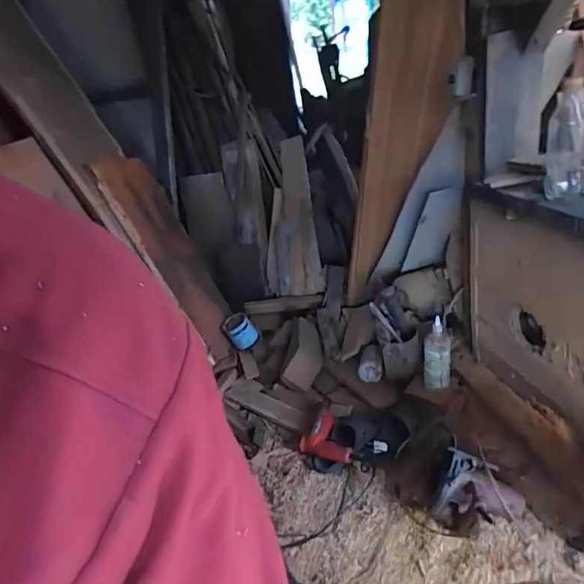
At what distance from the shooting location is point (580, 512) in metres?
1.152

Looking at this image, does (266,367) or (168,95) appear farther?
(168,95)

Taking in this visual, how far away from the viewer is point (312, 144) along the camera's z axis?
2711mm

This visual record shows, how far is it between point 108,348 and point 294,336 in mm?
1923

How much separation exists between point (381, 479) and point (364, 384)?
0.430m

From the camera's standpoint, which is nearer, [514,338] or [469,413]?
[514,338]

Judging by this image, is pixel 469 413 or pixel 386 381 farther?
pixel 386 381

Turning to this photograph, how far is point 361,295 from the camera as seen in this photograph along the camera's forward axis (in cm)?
230.9

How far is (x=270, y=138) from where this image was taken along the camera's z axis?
2.799 m

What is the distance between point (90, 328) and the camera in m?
0.159

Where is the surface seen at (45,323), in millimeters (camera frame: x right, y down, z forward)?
(-85, 11, 151)

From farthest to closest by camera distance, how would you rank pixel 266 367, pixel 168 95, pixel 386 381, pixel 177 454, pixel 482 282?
pixel 168 95 > pixel 266 367 > pixel 386 381 > pixel 482 282 > pixel 177 454

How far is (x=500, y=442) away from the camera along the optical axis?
4.444ft

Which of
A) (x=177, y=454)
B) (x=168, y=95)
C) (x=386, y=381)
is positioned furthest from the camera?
(x=168, y=95)

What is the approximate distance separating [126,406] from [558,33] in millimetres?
1395

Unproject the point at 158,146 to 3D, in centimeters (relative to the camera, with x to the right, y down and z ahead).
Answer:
(-74.6, -81.4, 246.0)

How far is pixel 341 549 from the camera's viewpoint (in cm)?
119.8

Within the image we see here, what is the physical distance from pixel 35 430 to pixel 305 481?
4.520ft

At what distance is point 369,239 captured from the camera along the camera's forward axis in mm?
2180

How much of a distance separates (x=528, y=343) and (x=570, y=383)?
0.615ft

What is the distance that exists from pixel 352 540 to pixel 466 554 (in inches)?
11.56

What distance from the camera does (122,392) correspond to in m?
0.159

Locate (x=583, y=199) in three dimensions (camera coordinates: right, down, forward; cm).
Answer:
(57.5, -18.3, 86.7)
